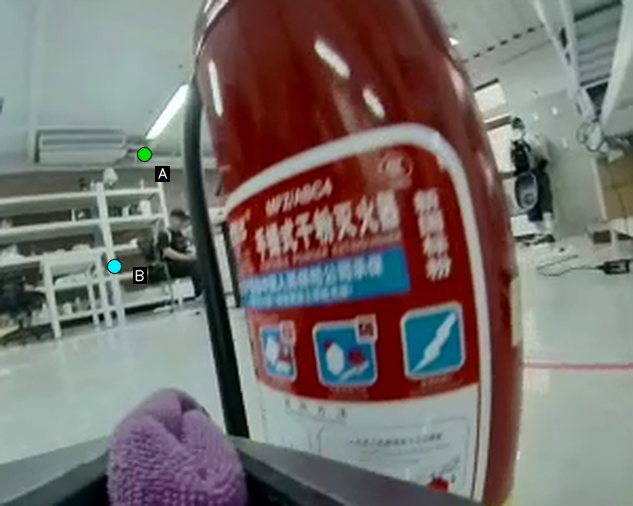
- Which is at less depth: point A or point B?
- point B
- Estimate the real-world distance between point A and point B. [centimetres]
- approx. 205cm
